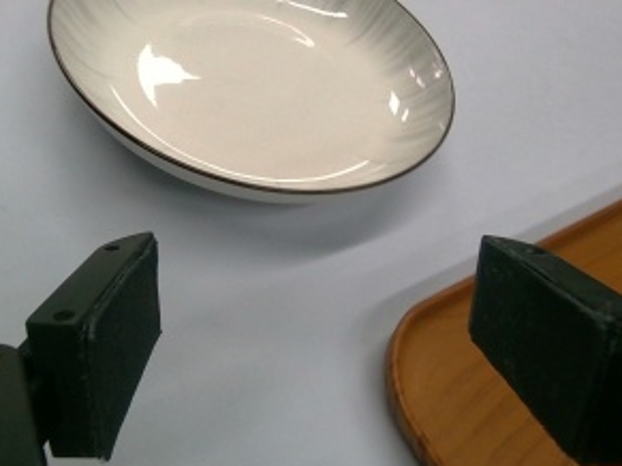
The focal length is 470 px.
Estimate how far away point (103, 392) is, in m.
0.072
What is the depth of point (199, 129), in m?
0.209
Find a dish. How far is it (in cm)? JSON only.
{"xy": [251, 90], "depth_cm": 22.8}
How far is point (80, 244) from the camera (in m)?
0.168
